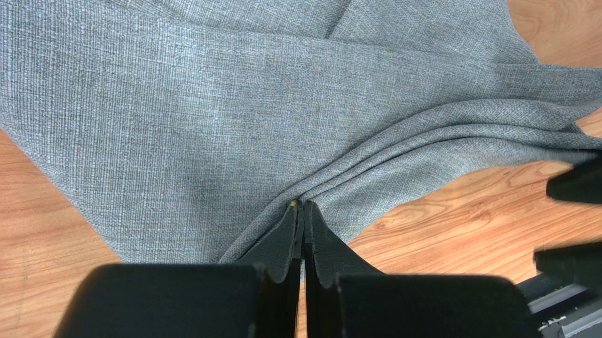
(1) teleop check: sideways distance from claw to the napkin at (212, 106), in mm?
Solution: The left/right gap between the gripper fingers and the napkin at (212, 106) measures 40 millimetres left.
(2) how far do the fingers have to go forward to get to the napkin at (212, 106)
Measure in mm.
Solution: The approach-axis offset between the TCP and the napkin at (212, 106) is 26 millimetres.
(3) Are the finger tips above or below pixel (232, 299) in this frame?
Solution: In the frame, the finger tips are above pixel (232, 299).
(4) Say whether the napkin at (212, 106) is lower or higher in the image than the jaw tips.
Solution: The napkin at (212, 106) is higher in the image.
